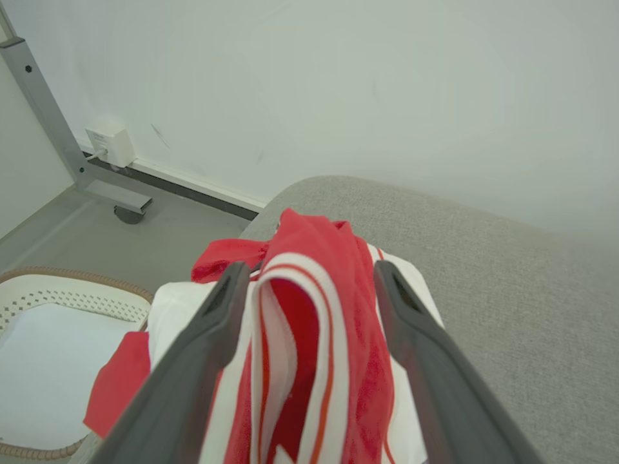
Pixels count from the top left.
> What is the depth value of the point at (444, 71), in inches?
Maybe 16.2 inches.
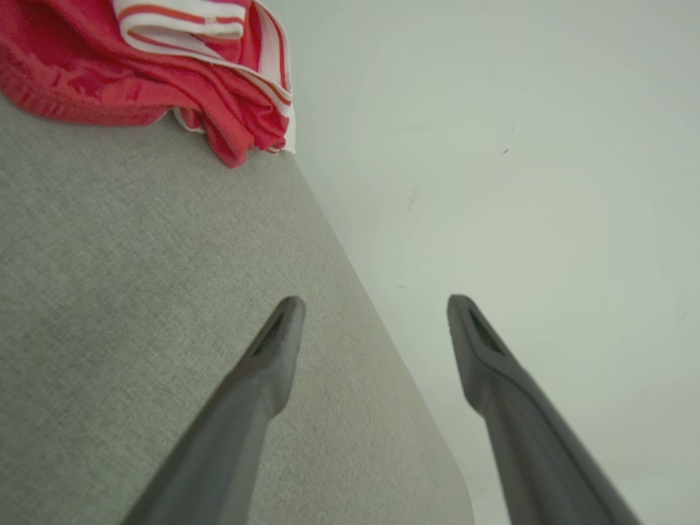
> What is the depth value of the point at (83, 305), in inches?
Maybe 5.2 inches.
